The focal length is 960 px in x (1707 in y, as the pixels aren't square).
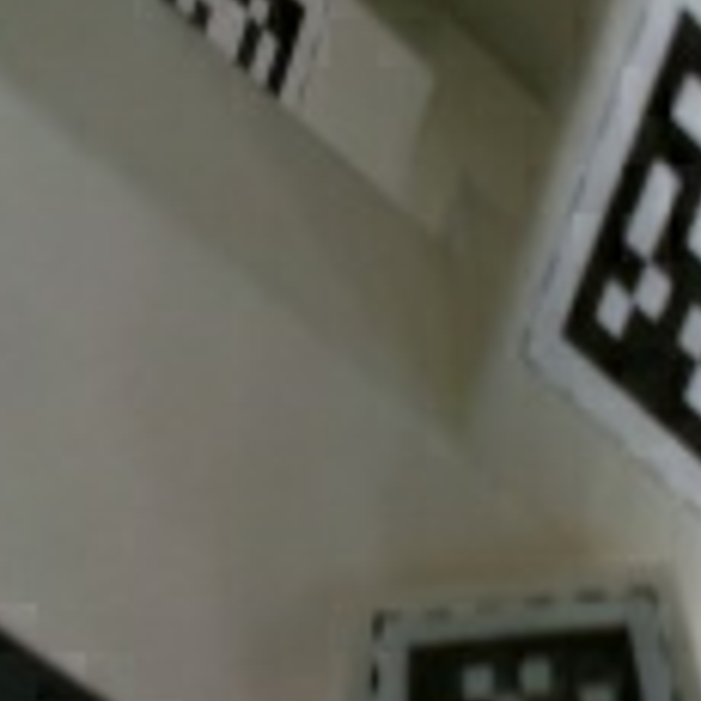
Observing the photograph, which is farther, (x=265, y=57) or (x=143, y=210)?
(x=265, y=57)

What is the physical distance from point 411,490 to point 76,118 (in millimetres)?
35

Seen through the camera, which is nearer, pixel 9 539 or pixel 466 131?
pixel 9 539

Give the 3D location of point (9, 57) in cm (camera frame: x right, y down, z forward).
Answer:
(-2.9, -1.4, 8.6)

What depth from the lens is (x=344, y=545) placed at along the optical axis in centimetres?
9.3

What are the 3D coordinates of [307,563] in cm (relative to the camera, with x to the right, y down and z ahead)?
(-0.4, 1.2, 9.3)

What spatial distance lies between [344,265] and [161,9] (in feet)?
0.088

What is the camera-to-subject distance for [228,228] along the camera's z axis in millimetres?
90

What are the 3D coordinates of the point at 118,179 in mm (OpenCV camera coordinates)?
(-20, -8, 86)

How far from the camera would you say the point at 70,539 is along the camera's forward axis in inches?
3.70

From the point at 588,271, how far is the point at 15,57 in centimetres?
5.1

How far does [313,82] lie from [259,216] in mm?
63

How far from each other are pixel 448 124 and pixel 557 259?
7.0 centimetres

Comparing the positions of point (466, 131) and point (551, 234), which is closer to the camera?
point (551, 234)

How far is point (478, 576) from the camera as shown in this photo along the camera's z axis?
9.2 cm

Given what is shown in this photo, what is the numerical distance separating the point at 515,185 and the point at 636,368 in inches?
2.60

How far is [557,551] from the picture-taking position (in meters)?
0.092

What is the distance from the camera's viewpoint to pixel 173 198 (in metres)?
0.088

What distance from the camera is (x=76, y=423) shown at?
0.091m

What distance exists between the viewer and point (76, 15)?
9.6cm

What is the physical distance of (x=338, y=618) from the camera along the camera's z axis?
0.310 feet
